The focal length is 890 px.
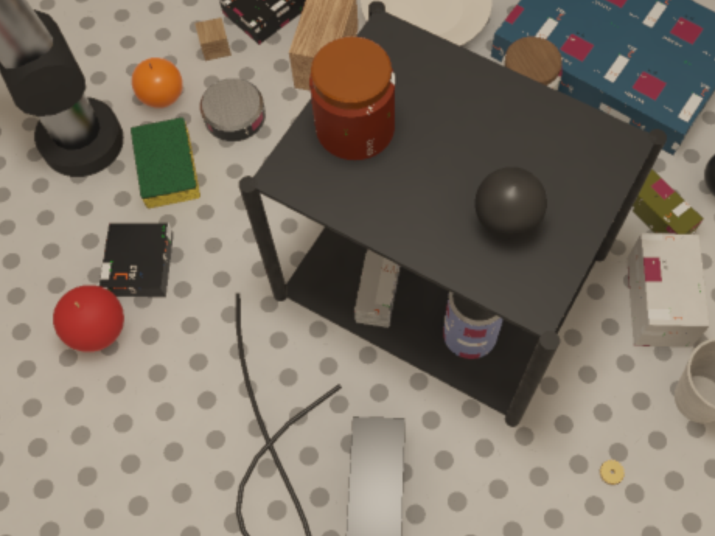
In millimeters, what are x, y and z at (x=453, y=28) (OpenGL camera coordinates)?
(138, 346, -1292)

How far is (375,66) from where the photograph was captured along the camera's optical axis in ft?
2.659

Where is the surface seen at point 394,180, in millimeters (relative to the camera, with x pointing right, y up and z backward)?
(36, 85, -876)

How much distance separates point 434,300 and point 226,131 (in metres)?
0.360

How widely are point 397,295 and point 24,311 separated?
18.28 inches

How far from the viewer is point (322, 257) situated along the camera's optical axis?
3.758 feet

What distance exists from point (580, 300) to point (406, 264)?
1.202ft

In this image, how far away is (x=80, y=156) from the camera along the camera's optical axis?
46.74 inches

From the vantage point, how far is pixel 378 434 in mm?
995

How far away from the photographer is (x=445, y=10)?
1.307 metres

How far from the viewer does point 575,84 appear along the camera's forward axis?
3.957 feet

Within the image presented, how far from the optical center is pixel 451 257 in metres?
0.840

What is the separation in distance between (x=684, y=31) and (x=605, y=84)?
0.148 metres

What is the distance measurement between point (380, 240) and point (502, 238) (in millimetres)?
117

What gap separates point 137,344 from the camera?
111.3cm

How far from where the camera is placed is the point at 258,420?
3.480 ft

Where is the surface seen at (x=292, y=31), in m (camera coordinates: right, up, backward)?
(-0.092, 0.341, -1.304)
